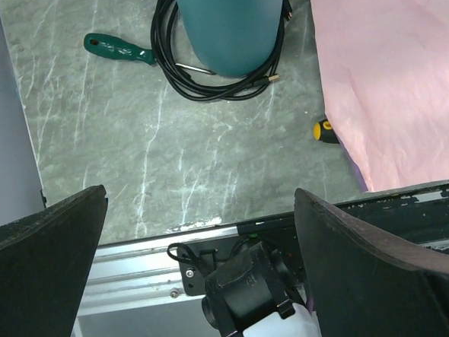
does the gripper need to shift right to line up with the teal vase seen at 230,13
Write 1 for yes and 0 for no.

1

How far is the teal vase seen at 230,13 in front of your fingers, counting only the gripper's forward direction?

Approximately 4.9 in.

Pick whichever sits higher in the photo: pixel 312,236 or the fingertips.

The fingertips.

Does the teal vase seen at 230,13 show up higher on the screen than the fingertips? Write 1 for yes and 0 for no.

1.

